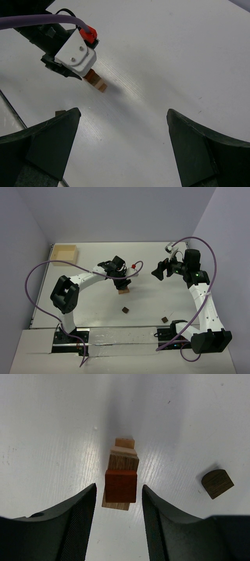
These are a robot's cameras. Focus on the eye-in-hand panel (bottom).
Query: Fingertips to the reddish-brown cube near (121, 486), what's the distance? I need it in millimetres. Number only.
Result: 8
